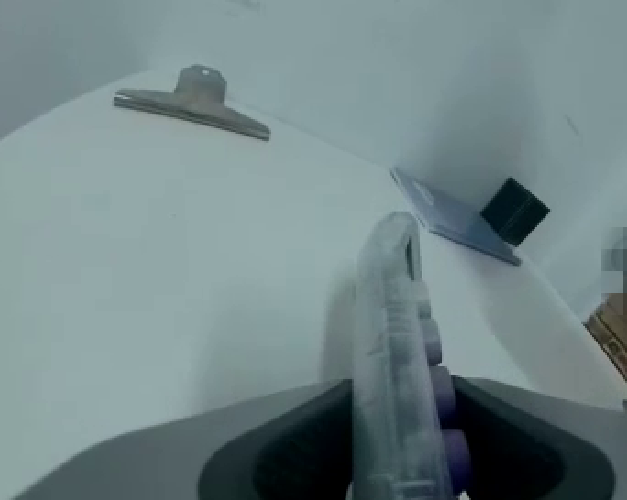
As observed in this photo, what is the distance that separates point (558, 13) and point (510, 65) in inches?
6.29

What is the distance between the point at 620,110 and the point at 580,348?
2.212 feet

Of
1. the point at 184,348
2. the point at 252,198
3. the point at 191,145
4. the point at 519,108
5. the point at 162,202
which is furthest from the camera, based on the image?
the point at 519,108

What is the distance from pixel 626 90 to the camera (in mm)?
352

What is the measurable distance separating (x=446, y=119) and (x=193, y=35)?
45.8cm

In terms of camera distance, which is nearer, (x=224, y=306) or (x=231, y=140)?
(x=224, y=306)

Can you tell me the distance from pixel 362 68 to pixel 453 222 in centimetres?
30.6

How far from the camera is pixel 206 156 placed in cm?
29.1

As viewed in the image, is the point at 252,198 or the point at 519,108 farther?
the point at 519,108

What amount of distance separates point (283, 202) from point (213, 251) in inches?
4.03

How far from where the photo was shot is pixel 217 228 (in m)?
0.22

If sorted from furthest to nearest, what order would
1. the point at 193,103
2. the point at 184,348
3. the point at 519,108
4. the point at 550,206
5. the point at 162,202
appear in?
the point at 550,206, the point at 519,108, the point at 193,103, the point at 162,202, the point at 184,348

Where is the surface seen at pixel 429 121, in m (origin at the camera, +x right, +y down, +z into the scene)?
(0.206, -0.246, 0.459)

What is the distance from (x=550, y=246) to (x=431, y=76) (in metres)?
0.73

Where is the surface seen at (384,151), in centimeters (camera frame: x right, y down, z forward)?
(12.7, -19.0, 49.8)

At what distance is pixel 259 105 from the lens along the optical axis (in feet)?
1.46

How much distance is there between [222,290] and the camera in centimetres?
18.4

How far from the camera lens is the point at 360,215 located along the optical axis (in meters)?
0.33

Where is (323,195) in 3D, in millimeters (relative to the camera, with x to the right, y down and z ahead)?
(11, -65, 332)

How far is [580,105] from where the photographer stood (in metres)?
0.40

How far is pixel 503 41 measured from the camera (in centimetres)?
34.8

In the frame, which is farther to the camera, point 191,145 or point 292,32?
point 292,32

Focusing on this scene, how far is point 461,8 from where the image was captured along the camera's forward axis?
325 mm
